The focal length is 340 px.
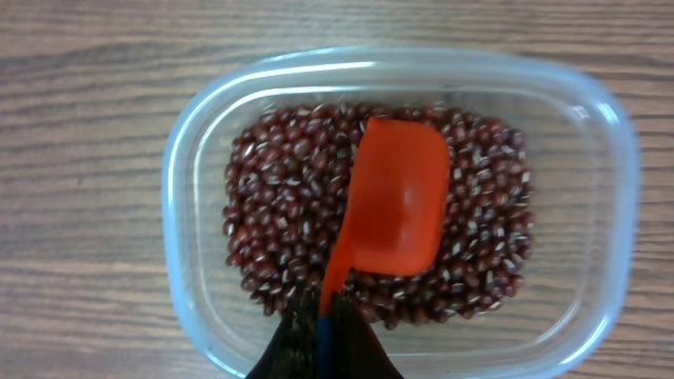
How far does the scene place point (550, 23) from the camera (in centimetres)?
17.6

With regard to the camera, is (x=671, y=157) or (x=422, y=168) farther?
(x=671, y=157)

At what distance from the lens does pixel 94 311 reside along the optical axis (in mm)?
194

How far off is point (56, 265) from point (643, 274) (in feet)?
1.10

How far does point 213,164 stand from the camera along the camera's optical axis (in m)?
0.18

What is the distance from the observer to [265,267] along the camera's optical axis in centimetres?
15.0

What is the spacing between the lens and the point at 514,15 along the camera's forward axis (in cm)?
17.5

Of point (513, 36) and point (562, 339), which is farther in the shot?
point (562, 339)

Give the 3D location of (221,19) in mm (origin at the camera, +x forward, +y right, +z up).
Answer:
(174, -58, 86)

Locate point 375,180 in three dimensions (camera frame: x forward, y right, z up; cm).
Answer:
(13.2, 1.6, 0.3)

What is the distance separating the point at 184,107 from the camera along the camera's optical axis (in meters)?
0.18

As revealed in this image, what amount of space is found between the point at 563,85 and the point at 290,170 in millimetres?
151

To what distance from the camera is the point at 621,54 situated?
0.585 ft

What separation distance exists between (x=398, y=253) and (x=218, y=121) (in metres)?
0.11

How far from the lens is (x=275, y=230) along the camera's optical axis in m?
0.15

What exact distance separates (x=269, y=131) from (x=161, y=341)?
142 mm

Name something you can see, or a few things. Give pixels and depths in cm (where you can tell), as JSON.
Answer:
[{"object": "red scoop", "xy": [395, 200], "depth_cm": 13.1}, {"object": "dark red-brown beans", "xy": [275, 212], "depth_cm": 15.3}, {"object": "clear tub", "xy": [191, 138]}]

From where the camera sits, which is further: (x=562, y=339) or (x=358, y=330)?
(x=562, y=339)
